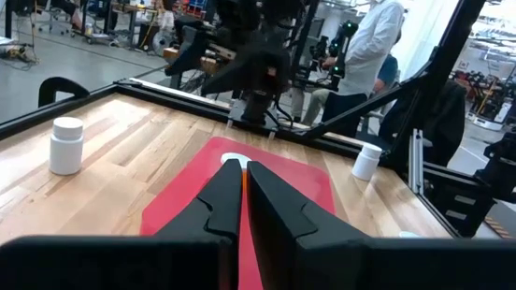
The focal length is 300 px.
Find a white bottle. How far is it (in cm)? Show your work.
Pixel: (68, 126)
Edges: (66, 117), (66, 174)
Size in the image = 174 - 117 = 57 px
Actual size ≈ 7.7 cm
Distance = focal length * actual size / size in the image = 300 * 7.7 / 57 = 40.5 cm
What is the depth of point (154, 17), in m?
4.335
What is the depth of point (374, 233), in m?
0.448
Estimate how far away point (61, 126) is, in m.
0.386
